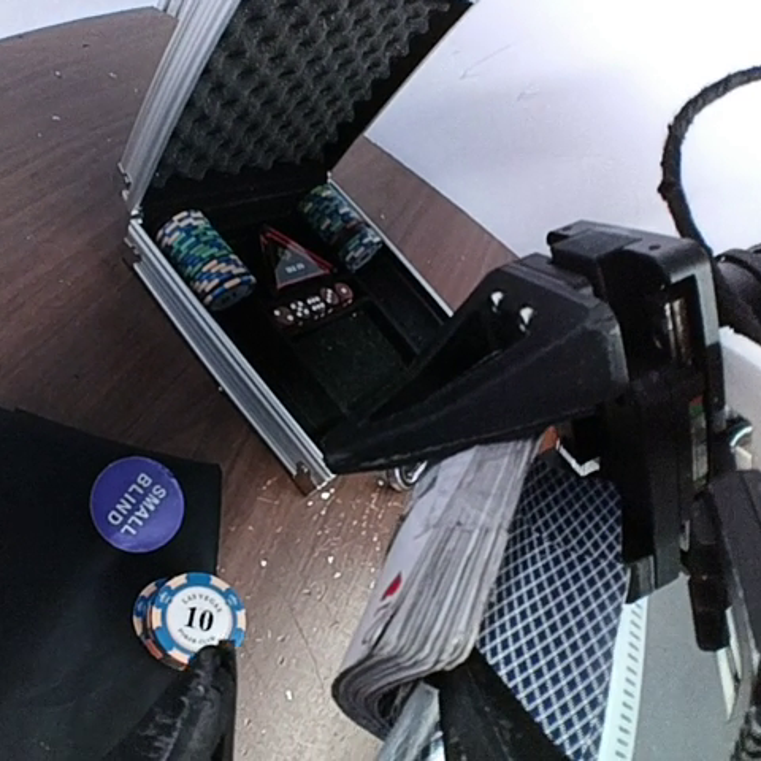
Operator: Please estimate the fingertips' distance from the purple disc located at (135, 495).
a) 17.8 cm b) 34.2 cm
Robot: a)
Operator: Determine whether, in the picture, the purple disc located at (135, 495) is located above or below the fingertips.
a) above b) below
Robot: a)
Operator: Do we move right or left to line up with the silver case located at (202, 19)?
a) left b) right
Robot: a)
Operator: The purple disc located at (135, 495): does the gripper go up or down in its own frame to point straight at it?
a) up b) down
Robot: b)
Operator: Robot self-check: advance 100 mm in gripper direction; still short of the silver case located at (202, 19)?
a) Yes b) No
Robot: a)
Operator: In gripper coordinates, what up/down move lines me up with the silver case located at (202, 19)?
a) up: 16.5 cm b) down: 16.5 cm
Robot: a)
